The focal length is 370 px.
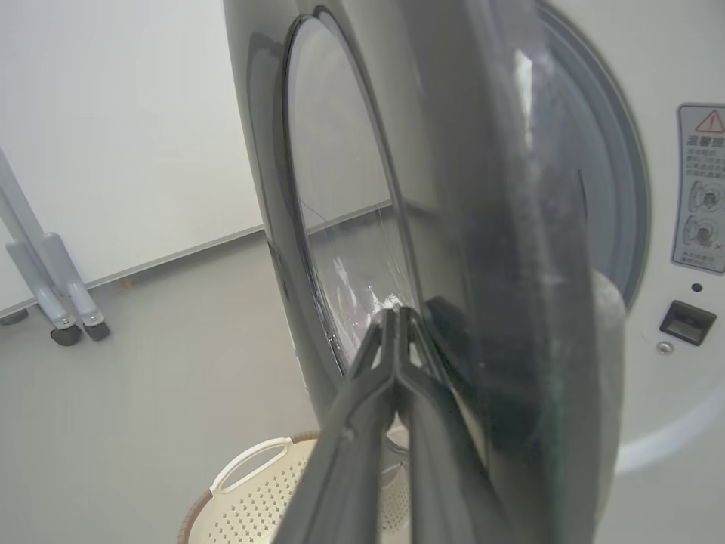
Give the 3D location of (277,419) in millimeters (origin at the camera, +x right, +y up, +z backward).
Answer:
(-161, -283, -739)

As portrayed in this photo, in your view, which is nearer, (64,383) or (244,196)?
(64,383)

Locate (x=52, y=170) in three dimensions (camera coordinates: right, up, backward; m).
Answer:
(-0.758, 0.249, -0.969)

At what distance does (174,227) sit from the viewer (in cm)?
123.0

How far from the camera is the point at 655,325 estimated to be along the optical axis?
0.204 meters

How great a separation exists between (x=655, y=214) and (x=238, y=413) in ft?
2.492

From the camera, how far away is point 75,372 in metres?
0.864

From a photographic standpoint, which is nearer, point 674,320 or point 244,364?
point 674,320

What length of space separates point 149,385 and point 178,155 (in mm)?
668

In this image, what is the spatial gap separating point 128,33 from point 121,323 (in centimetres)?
71.5

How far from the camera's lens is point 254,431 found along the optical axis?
0.717m

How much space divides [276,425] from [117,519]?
0.869 feet

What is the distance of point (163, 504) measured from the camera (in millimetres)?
608

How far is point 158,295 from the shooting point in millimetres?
1118

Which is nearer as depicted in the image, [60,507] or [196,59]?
[60,507]

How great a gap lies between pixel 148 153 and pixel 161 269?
35.6cm

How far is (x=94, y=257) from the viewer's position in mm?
1119

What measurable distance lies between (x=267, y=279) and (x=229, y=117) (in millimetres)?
510

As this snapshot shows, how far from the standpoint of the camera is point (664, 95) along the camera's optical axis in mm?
162

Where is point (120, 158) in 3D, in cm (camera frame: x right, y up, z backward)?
(-64.5, 30.5, -105.3)

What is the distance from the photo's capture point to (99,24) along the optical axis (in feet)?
2.938

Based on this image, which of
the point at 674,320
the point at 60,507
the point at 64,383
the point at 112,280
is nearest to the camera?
the point at 674,320

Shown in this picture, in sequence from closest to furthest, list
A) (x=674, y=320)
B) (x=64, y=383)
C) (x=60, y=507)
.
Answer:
(x=674, y=320)
(x=60, y=507)
(x=64, y=383)
